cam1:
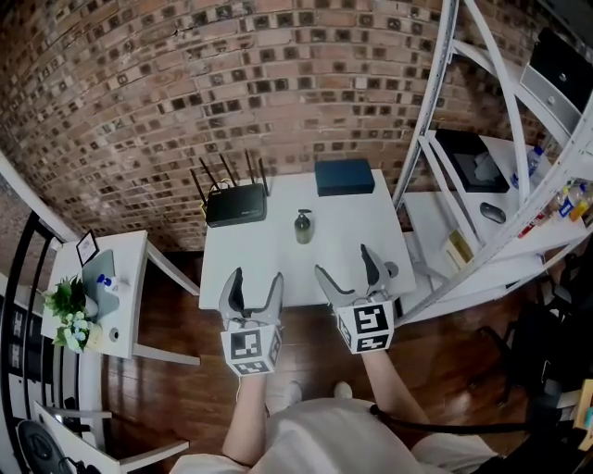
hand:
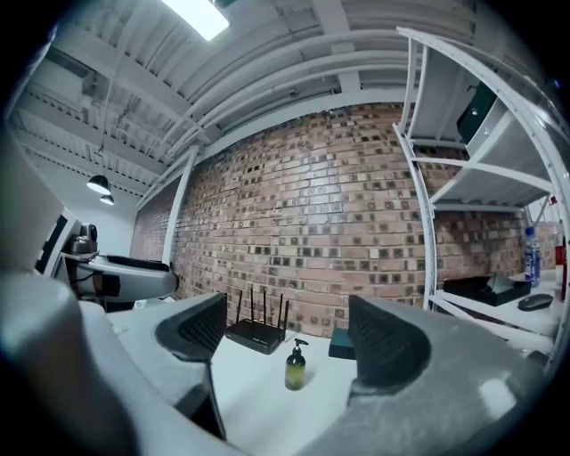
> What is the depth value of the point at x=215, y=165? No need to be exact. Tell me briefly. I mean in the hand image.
About 135 cm from the camera.
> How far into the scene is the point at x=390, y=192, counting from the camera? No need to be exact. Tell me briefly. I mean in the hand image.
59 cm from the camera.
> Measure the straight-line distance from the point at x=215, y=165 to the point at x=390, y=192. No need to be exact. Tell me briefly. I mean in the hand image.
I get 165 cm.
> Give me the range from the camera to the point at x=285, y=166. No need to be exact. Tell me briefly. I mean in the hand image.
92 cm, roughly.
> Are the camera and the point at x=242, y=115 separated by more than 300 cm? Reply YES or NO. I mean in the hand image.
NO
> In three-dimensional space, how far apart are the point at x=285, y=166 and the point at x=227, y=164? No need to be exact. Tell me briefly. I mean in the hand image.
Around 71 cm.
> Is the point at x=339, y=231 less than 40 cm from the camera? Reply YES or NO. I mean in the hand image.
NO
